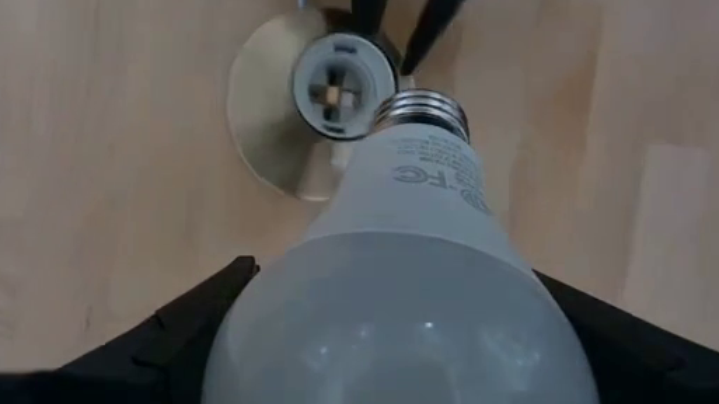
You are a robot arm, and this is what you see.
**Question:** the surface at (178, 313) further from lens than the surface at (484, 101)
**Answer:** no

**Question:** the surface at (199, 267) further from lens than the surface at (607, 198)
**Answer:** no

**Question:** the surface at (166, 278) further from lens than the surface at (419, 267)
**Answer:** yes

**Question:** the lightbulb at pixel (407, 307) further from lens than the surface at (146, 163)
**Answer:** no

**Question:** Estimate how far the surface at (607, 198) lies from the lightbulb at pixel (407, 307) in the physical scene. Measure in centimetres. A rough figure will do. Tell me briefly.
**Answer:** Roughly 26 centimetres in a straight line.

